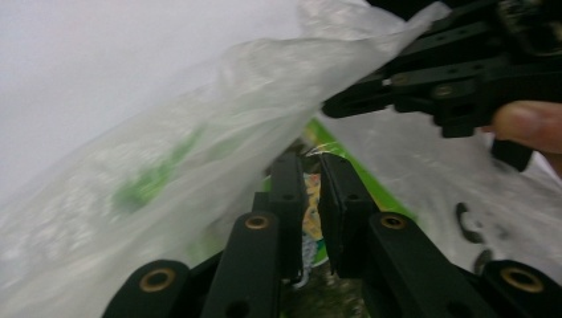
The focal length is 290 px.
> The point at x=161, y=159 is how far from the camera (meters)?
0.128m
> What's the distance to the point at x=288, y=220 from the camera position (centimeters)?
7.7cm
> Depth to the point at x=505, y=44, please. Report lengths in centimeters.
13.6cm
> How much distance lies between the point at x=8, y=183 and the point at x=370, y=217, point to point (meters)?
0.153m
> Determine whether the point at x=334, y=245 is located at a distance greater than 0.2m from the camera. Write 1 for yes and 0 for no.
0
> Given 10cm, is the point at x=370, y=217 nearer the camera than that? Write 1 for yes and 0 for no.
1
